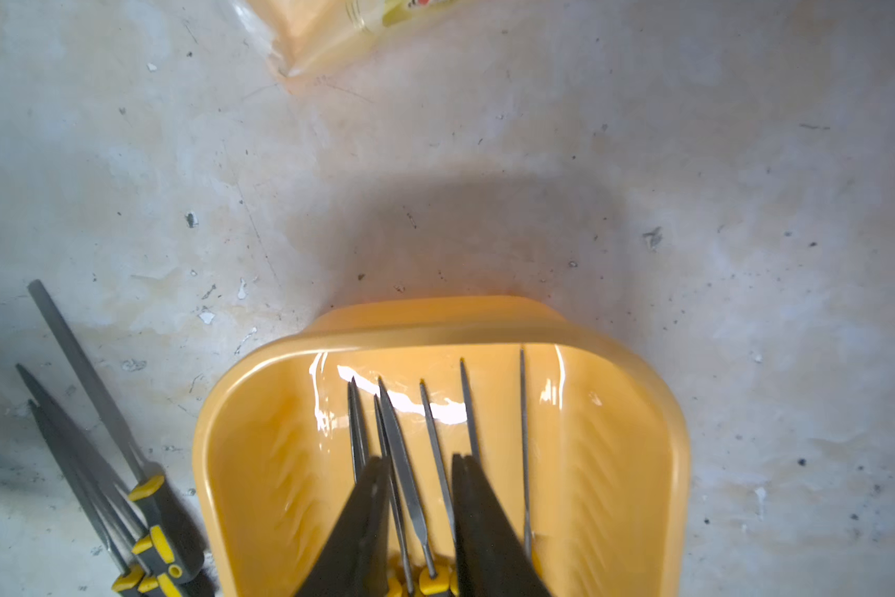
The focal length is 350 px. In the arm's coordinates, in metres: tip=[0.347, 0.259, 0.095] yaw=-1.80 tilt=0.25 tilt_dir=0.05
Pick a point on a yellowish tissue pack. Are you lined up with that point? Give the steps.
Yellowish tissue pack: at (317, 18)
Going straight down, the gripper lands at: (422, 346)
Offset right in the image ≈ -0.035 m
Offset up in the image ≈ 0.121 m
Image right, in the arm's axes = (cos(yaw), sin(yaw)) = (cos(-1.80), sin(-1.80)) = (-0.227, -0.974)
Image up, in the arm's axes = (-sin(yaw), cos(yaw)) = (0.974, -0.227)
Move = offset right × image right + offset up × image up = -0.035 × (-0.227, -0.974) + 0.121 × (0.974, -0.227) = (0.126, 0.007) m
Target = tip + move = (0.347, 0.259) + (0.126, 0.007) = (0.473, 0.266) m
Length of the move = √(0.126² + 0.007²) = 0.126 m
Lined up (within 0.02 m)? 0.126 ≥ 0.02, so no
